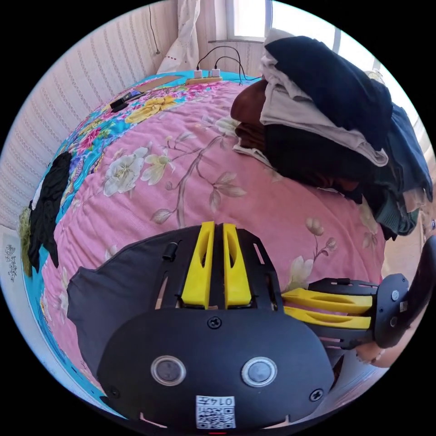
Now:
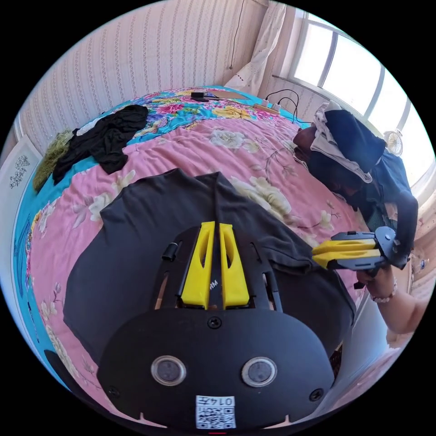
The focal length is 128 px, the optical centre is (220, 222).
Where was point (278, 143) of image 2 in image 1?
[206, 132]
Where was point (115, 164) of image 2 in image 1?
[54, 257]
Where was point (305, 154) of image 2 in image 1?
[256, 134]
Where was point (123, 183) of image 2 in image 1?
[65, 283]
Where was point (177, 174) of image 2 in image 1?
[84, 273]
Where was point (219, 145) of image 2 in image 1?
[113, 193]
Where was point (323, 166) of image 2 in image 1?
[294, 150]
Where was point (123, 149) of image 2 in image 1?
[54, 233]
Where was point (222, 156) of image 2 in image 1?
[115, 217]
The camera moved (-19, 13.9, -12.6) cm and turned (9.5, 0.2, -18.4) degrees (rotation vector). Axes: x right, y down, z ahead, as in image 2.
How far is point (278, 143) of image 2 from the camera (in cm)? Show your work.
In image 1: (206, 132)
Lens distortion: too large to triangulate
Estimated depth ≈ 39.7 cm
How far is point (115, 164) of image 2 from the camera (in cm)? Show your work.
In image 1: (54, 257)
Lens distortion: too large to triangulate
Estimated depth ≈ 27.3 cm
